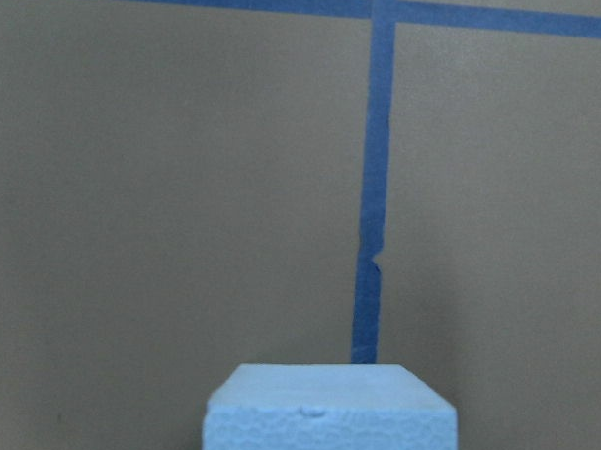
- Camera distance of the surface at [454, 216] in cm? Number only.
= 17.6
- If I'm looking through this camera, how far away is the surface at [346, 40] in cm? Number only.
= 18.3
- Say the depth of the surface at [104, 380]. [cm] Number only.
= 16.5
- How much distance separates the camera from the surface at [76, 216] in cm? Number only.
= 17.2
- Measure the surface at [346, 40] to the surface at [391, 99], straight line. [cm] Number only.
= 3.0
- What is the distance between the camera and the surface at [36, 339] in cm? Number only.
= 16.6
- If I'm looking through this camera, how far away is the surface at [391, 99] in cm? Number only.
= 18.1
